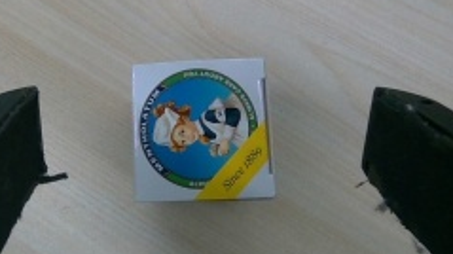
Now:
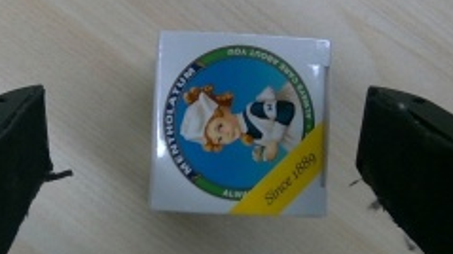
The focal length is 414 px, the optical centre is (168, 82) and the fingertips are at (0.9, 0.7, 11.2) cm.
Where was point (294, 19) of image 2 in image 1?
[261, 51]
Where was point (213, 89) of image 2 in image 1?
[175, 104]
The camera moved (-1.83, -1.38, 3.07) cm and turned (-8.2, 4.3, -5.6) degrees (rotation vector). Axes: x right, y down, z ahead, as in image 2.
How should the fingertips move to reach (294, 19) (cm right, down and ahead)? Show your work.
Match in image 1: (261, 51)
Lens distortion: small
Without the rotation = (261, 51) rotated by (8.2, -4.3, 5.6) degrees = (236, -1)
Shift in x = 236 − 294 = -58 px
Pixels from centre = 236 − 168 = 68 px
Depth = (focal length × move right − pixels from centre × move ahead) / shift = (414 × (-1.83) − 68 × 3.07) / (-58) = (-757.62 − 208.76) / (-58) = -966.38 / (-58) = 16.7 cm
Right of the camera = (x − centre x) × depth / focal length = (294 − 168) × 16.7 / 414 = 5.1 cm
Down from the camera = (y − centre y) × depth / focal length = (19 − 82) × 16.7 / 414 = -2.5 cm
Offset = (right, down, depth) − fingertips = (5.1, -2.5, 16.7) − (0.9, 0.7, 11.2) = (4.2, -3.2, 5.5) cm
Between the fingers? no
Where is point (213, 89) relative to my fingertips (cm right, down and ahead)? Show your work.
Match in image 1: (175, 104)
Lens distortion: small
Without the rotation = (175, 104) rotated by (8.2, -4.3, 5.6) degrees = (145, 44)
Shift in x = 145 − 213 = -68 px
Pixels from centre = 145 − 168 = -23 px
Depth = (focal length × move right − pixels from centre × move ahead) / shift = (414 × (-1.83) − (-23) × 3.07) / (-68) = (-757.62 − (-70.61)) / (-68) = -687.01 / (-68) = 10.1 cm
Right of the camera = (x − centre x) × depth / focal length = (213 − 168) × 10.1 / 414 = 1.1 cm
Down from the camera = (y − centre y) × depth / focal length = (89 − 82) × 10.1 / 414 = 0.2 cm
Offset = (right, down, depth) − fingertips = (1.1, 0.2, 10.1) − (0.9, 0.7, 11.2) = (0.2, -0.5, -1.1) cm
Between the fingers? yes
